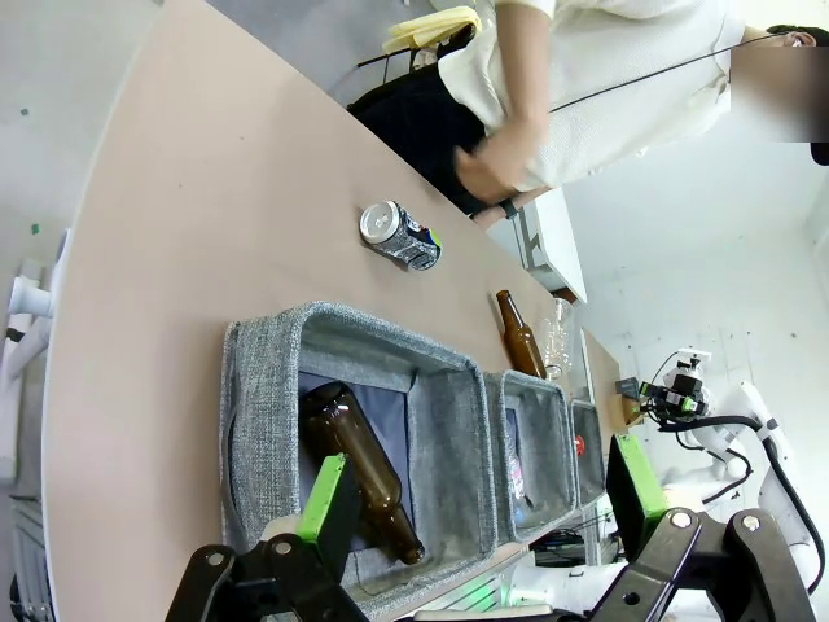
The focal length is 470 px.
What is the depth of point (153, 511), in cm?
24.8
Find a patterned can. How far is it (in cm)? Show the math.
Pixel: (390, 230)
Edges: (386, 254), (412, 221)
Span in the image = sqrt((412 - 386)**2 + (254 - 221)**2) = 42 px
Actual span ~ 4.9 cm
Depth = focal length * actual span / span in the image = 470 * 4.9 / 42 = 54.8 cm
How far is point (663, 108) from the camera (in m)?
0.65
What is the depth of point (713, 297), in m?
3.14
